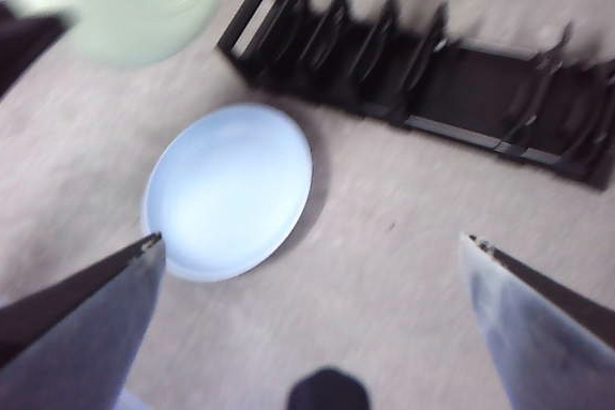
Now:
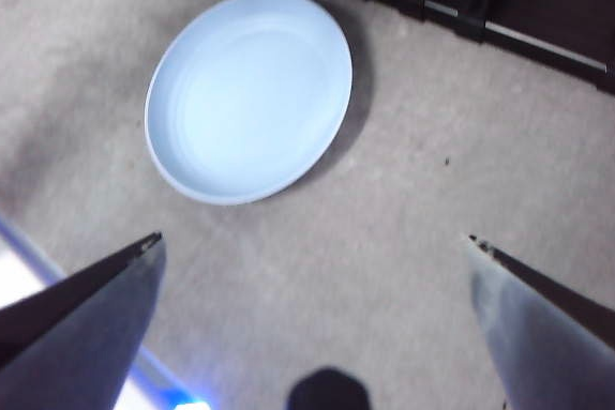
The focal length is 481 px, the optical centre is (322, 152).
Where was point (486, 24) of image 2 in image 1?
[410, 117]
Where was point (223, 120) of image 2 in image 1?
[210, 211]
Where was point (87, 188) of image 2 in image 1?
hidden
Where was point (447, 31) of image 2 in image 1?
[382, 125]
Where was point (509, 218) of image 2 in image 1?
[443, 266]
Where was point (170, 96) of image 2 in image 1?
[164, 195]
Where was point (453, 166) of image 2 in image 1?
[397, 229]
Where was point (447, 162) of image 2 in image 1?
[392, 226]
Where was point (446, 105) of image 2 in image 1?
[386, 181]
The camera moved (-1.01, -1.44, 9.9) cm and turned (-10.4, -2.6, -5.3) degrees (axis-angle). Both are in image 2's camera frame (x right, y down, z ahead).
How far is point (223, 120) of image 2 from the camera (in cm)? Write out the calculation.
Same point in image 1: (210, 211)
Lens distortion: small
Without the rotation = (210, 211) rotated by (10.4, 2.6, 5.3) degrees = (232, 114)
Disparity in x = 232 - 223 = 9 px, too small to triangulate
Depth: about 44.7 cm
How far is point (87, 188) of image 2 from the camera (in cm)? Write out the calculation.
Same point in image 1: hidden, so can't triangulate
Depth: about 47.6 cm
